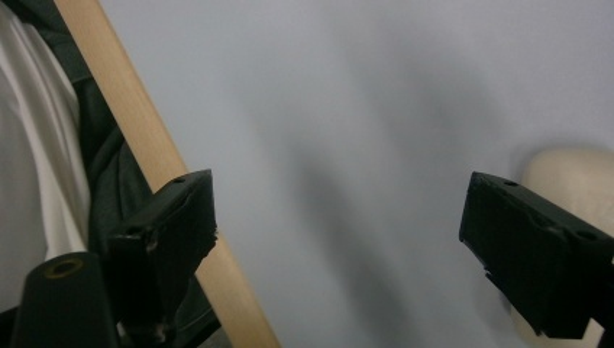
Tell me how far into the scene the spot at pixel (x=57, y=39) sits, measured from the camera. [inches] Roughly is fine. 10 inches
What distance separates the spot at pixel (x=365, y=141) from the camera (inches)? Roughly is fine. 7 inches
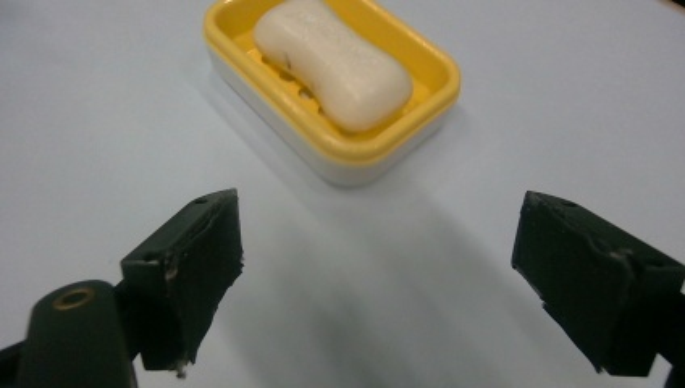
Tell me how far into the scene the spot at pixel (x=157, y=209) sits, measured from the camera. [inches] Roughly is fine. 7 inches
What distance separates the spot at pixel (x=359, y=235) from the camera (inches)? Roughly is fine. 7 inches
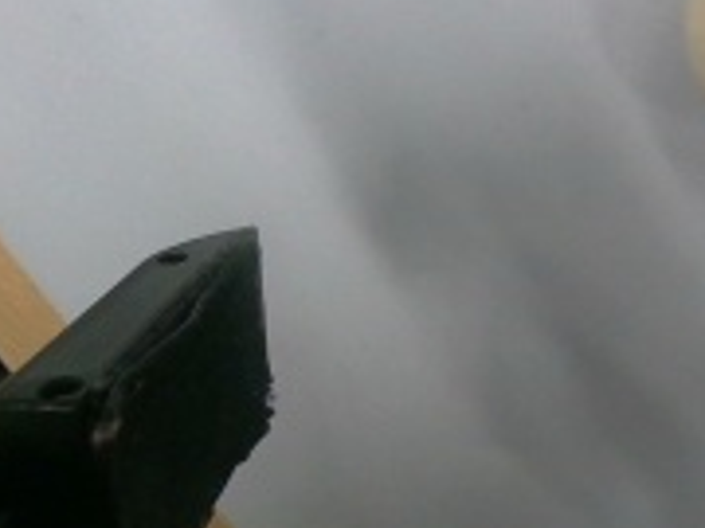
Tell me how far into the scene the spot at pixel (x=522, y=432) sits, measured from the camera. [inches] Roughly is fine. 6 inches
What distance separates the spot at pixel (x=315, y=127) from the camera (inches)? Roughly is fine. 5 inches
